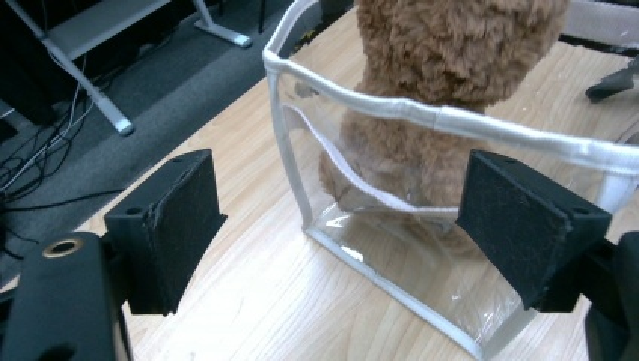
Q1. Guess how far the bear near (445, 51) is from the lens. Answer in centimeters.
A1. Approximately 17.8 centimeters.

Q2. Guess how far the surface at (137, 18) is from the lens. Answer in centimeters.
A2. Approximately 167.5 centimeters.

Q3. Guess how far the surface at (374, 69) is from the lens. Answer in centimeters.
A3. Approximately 22.1 centimeters.

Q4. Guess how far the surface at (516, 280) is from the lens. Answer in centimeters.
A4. Approximately 8.0 centimeters.

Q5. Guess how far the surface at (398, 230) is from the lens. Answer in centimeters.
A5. Approximately 34.0 centimeters.

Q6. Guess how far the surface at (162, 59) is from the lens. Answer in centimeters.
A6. Approximately 192.4 centimeters.

